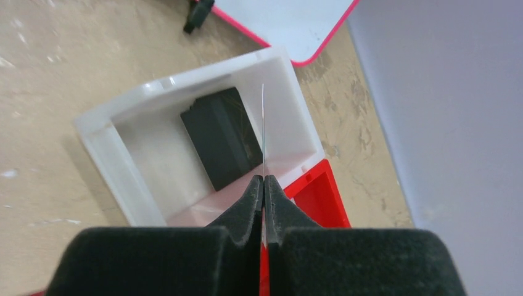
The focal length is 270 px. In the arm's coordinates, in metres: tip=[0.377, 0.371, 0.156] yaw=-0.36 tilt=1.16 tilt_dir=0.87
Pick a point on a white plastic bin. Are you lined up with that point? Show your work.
White plastic bin: at (131, 129)
Spot straight below the gripper: (177, 185)
Offset right in the picture ≈ -0.044 m
Offset up in the picture ≈ 0.049 m
Picture right, in the arm's axes = (cos(yaw), sin(yaw)) = (cos(-0.36), sin(-0.36)) = (0.936, -0.352)
Picture up, in the arm's axes = (-sin(yaw), cos(yaw)) = (0.352, 0.936)
Move = offset right × picture right + offset up × picture up = -0.044 × (0.936, -0.352) + 0.049 × (0.352, 0.936) = (-0.024, 0.061) m
Goal = tip + move = (0.377, 0.371) + (-0.024, 0.061) = (0.353, 0.432) m
Length of the move = √((-0.024)² + 0.061²) = 0.066 m
Lined up (within 0.02 m)? 0.066 ≥ 0.02, so no
